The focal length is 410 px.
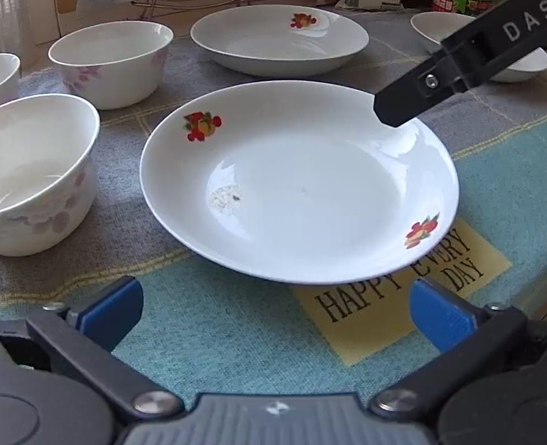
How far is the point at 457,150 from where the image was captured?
294mm

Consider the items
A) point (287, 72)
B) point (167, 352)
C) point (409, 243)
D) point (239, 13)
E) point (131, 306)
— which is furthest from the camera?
point (239, 13)

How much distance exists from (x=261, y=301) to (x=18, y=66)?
275mm

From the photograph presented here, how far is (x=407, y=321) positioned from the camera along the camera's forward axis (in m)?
0.188

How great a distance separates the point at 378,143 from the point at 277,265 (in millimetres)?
123

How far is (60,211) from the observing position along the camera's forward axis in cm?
19.7

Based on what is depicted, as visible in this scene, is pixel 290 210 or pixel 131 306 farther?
pixel 290 210

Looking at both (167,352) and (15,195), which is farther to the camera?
(15,195)

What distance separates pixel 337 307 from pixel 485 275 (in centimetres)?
8.8

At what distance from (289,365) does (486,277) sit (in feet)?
0.391

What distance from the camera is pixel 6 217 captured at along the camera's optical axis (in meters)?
0.171

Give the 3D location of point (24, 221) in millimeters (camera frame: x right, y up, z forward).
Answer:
(-125, -2, 180)

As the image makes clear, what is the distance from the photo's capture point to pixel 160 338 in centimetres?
18.0

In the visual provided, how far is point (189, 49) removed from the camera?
420 millimetres

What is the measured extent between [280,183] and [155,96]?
6.58 inches

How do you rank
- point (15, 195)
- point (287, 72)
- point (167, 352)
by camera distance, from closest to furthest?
point (167, 352) → point (15, 195) → point (287, 72)

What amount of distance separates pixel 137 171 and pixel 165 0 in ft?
1.104

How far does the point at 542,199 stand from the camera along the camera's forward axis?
255 mm

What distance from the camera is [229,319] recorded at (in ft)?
0.620

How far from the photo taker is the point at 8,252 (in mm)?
196

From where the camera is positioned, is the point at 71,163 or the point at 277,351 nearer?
the point at 277,351

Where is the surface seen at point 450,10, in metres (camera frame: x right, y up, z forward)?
(0.270, 0.315, 0.525)

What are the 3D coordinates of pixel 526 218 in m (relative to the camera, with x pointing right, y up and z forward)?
(0.168, -0.001, 0.239)
